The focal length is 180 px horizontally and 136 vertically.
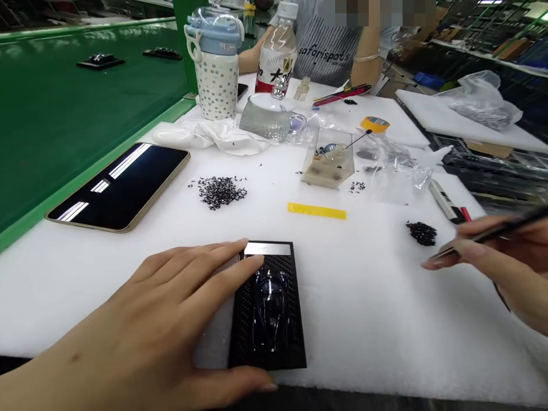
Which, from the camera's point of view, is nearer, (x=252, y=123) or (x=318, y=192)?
(x=318, y=192)

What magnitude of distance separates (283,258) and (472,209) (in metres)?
0.353

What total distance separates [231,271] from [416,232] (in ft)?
0.841

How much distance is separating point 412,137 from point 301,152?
360 millimetres

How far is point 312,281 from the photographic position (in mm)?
185

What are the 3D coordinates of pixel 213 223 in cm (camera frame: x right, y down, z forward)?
(-6.8, 2.8, 19.5)

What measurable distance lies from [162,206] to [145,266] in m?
0.093

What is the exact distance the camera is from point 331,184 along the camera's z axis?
273mm

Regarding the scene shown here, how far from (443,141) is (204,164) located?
2.391ft

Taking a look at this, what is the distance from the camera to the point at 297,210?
237 millimetres

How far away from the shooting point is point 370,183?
30.6 cm

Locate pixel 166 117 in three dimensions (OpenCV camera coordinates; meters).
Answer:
(-0.228, -0.246, 0.358)

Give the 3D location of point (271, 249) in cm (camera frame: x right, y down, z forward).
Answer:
(-0.3, 6.1, 18.7)

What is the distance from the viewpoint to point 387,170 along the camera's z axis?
1.017ft

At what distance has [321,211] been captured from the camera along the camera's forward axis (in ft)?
0.803

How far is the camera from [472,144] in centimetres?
57.4

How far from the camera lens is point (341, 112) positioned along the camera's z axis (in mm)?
494

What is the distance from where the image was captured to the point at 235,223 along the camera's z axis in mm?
202

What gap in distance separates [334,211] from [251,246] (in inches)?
5.16
